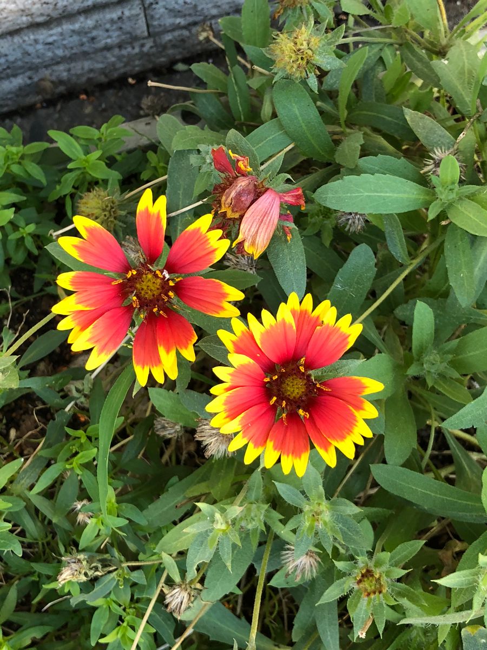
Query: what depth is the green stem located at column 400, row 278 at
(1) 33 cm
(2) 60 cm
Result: (1) 33 cm
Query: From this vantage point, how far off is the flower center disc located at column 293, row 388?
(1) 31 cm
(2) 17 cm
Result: (1) 31 cm
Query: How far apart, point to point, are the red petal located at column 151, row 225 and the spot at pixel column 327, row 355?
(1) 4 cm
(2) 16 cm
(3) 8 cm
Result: (3) 8 cm
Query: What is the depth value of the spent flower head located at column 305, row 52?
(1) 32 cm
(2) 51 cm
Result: (1) 32 cm
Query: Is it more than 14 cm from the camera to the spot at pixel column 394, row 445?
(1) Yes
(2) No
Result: (1) Yes
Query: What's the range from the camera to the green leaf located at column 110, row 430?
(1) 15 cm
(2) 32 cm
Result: (2) 32 cm
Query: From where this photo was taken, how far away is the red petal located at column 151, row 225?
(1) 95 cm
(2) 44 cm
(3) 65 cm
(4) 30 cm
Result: (4) 30 cm
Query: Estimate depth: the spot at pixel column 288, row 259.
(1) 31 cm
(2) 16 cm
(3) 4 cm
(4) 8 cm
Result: (1) 31 cm
